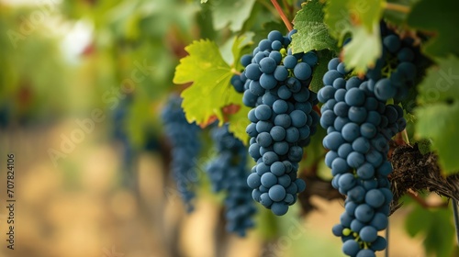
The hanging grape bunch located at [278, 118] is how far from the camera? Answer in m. 0.661 m from the camera.
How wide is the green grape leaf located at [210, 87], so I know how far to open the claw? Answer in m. About 0.104 m across.
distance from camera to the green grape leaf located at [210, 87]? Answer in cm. Estimated at 78.6 cm.
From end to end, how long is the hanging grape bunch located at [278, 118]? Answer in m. Looks like 0.143 m.
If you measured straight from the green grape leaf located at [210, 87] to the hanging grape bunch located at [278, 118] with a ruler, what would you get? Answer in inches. Roughly 5.5 in.
